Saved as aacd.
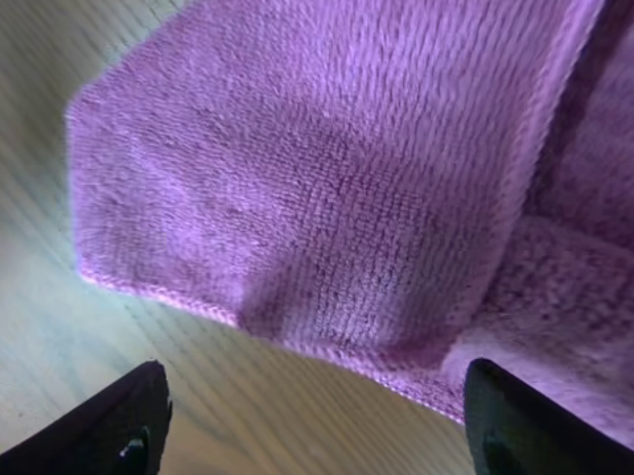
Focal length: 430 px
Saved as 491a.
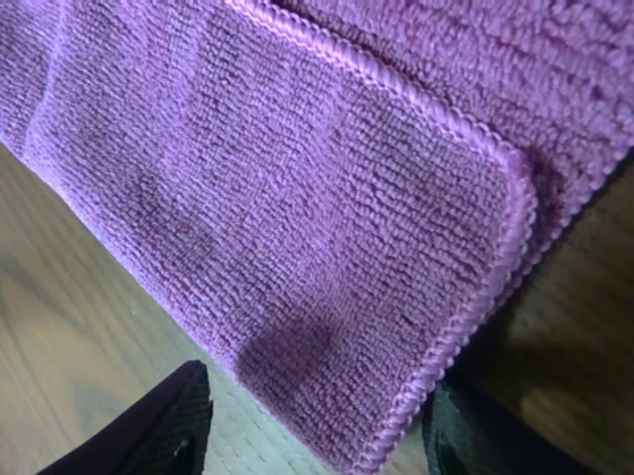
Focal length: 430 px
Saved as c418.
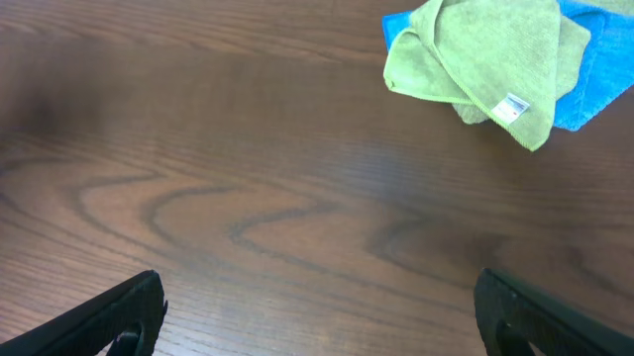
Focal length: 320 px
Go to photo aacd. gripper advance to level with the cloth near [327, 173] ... 3 cm.
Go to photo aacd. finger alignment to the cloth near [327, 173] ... Right: 0 cm, up: 4 cm.
